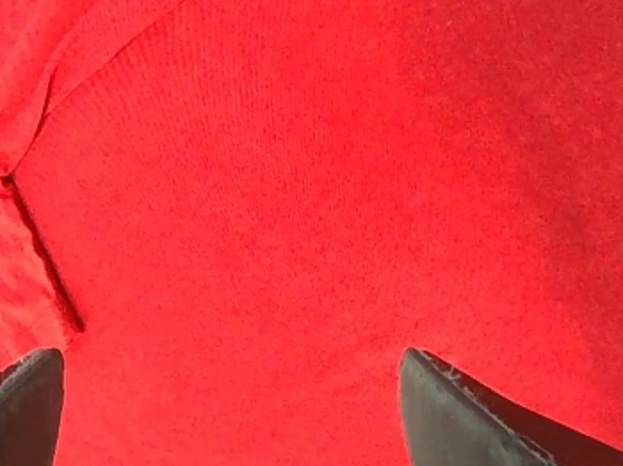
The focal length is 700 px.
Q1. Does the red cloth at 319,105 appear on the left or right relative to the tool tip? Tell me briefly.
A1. Relative to my fingers, the red cloth at 319,105 is on my right.

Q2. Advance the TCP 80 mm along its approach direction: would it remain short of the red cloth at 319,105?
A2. yep

